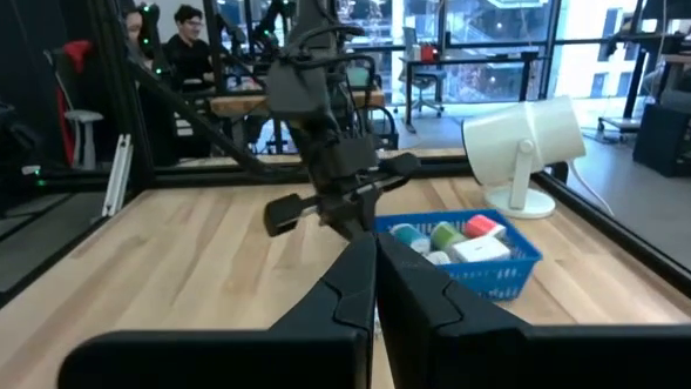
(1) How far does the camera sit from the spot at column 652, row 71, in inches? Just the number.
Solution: 126.9
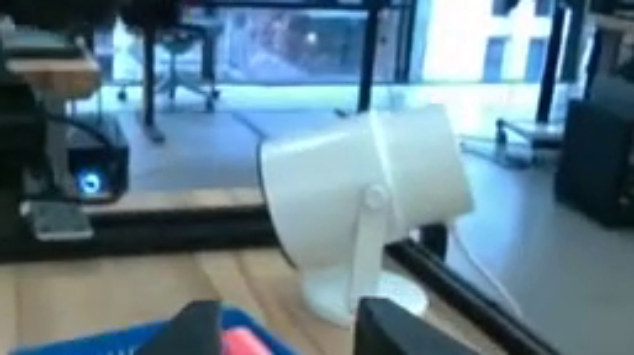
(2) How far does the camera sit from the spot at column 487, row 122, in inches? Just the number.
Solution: 170.0
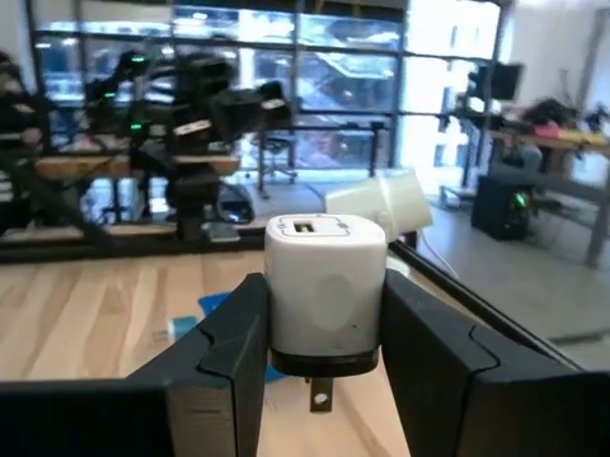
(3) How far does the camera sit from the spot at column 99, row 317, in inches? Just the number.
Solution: 20.2
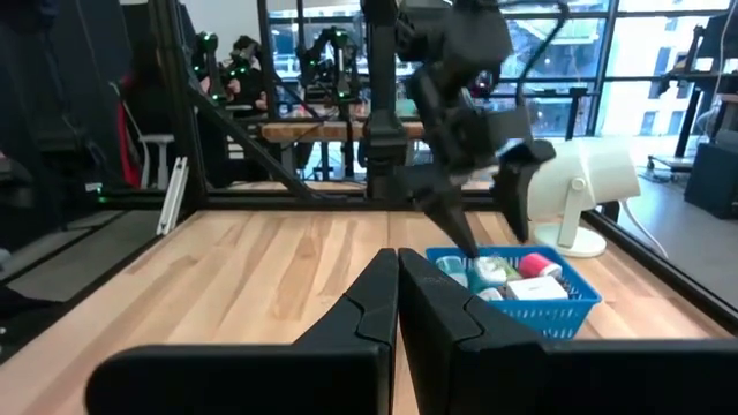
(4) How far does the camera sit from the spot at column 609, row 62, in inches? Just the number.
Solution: 150.6
